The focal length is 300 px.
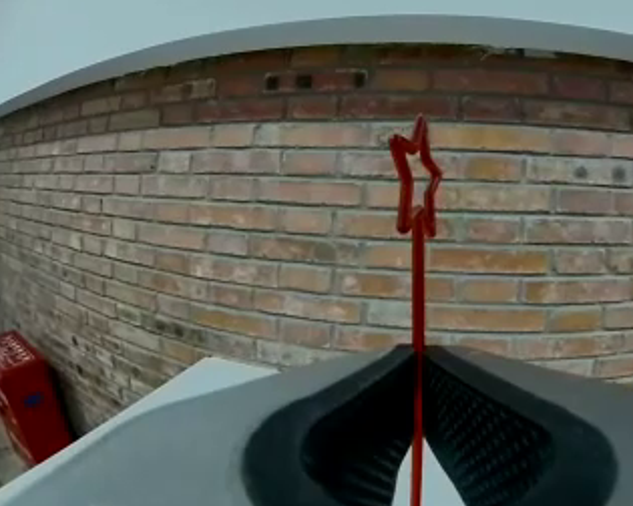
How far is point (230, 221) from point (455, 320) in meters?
0.510

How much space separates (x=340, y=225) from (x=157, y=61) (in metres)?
0.570

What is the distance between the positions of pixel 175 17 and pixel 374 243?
0.619m

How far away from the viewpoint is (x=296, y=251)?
2.073 feet

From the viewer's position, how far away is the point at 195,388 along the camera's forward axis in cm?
62.1

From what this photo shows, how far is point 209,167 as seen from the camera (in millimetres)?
684

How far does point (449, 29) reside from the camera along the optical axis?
1.223 feet

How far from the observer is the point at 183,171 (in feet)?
2.344

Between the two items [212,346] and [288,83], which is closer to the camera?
[288,83]

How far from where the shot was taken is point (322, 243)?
609 mm

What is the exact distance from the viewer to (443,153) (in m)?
0.497

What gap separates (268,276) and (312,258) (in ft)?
0.360

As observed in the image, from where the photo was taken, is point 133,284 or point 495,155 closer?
point 495,155

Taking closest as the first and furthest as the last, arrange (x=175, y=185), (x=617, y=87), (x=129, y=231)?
(x=617, y=87) → (x=175, y=185) → (x=129, y=231)

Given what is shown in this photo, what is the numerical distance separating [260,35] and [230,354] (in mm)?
682

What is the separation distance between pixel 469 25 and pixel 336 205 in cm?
40.2

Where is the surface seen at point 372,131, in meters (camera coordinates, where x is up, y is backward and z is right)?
(0.231, -0.539, 0.100)

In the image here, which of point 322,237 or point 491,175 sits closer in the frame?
point 491,175

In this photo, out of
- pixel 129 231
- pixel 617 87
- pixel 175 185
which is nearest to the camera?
pixel 617 87

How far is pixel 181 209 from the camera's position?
73.0 centimetres

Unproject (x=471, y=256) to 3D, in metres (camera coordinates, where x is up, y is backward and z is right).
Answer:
(-0.012, -0.507, 0.279)

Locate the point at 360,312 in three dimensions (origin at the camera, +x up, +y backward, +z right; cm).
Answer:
(-11.8, -60.1, 8.4)

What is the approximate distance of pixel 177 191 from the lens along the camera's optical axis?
728mm
